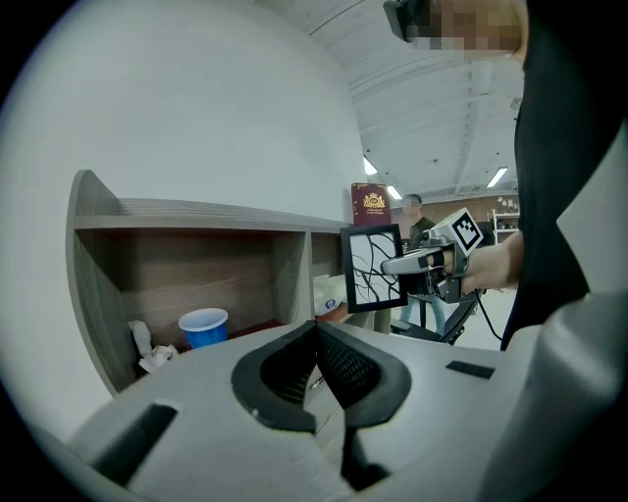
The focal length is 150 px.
Q: Which of pixel (x=236, y=151) and pixel (x=368, y=125) is at the front, depth-wise? Answer in a sentence.
A: From the camera's viewpoint, the closer of pixel (x=236, y=151) and pixel (x=368, y=125) is pixel (x=236, y=151).
Q: What's the distance from my viewpoint to pixel (x=182, y=282)? Roughly is fine. Answer in a sentence.
A: Pixel (x=182, y=282) has a depth from the camera of 21 cm.
Q: Camera-wise, pixel (x=288, y=204) or pixel (x=405, y=157), which is closer? Answer in a sentence.
A: Of pixel (x=288, y=204) and pixel (x=405, y=157), the one in front from the camera's view is pixel (x=288, y=204).
Q: Is pixel (x=416, y=314) set back farther from the camera than pixel (x=253, y=167)? Write 1 for yes and 0 for no.
A: 1
Q: how far pixel (x=368, y=125) from pixel (x=182, y=282)
Roughly is fine. Answer in a sentence.
A: Taking depth into account, pixel (x=368, y=125) and pixel (x=182, y=282) are 268 cm apart.
